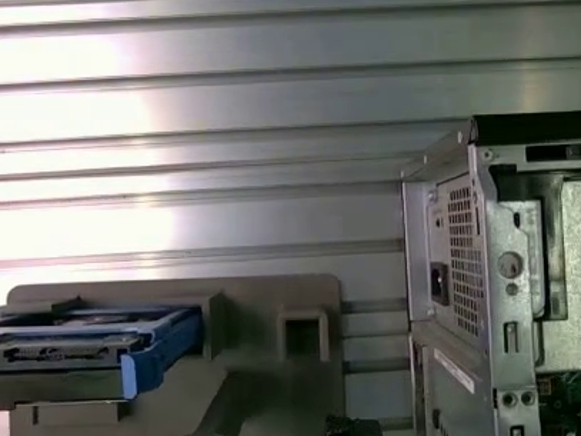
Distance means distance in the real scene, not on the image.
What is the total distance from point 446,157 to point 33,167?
275 millimetres

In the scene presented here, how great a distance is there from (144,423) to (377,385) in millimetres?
154

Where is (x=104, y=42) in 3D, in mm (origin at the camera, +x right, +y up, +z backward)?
(-125, 119, -388)

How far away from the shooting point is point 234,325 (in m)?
0.37

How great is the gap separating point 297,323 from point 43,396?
15.9 cm

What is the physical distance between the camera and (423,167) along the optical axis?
1.006 feet

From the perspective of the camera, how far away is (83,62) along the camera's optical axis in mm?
388

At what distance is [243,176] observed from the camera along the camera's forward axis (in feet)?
1.25

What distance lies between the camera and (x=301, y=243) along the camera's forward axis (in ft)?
1.25

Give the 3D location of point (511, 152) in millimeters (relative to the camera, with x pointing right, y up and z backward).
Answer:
(84, 25, -211)

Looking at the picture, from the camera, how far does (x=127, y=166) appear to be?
0.39 m

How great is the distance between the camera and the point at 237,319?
14.71 inches

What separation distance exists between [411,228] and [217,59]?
173mm

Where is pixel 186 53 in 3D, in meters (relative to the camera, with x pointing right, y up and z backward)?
(-0.070, 0.111, -0.386)

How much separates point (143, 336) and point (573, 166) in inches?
7.45

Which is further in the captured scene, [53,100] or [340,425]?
[53,100]

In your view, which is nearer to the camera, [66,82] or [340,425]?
[340,425]

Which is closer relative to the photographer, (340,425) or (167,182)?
(340,425)

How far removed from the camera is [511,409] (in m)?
0.20

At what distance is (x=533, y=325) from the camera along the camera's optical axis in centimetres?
20.4

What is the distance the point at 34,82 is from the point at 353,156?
221 millimetres
